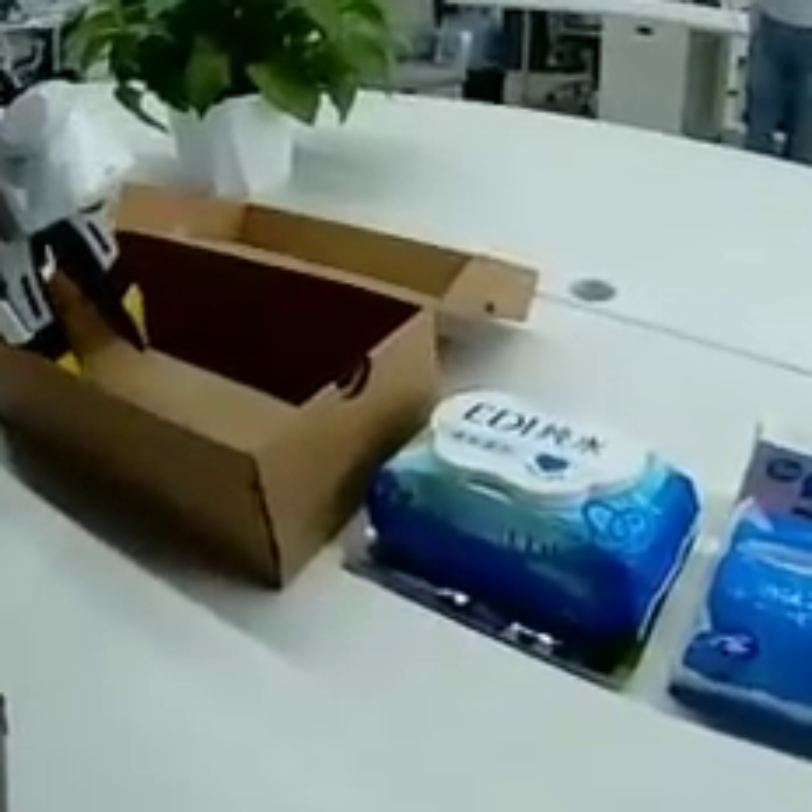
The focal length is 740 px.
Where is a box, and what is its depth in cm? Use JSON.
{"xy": [806, 477], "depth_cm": 34.4}
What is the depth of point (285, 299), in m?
0.475
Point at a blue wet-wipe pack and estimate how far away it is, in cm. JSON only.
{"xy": [516, 509], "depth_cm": 32.2}
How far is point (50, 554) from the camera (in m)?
0.375
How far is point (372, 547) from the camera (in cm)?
38.0
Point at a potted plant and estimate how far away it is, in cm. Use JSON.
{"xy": [278, 36], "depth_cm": 73.0}
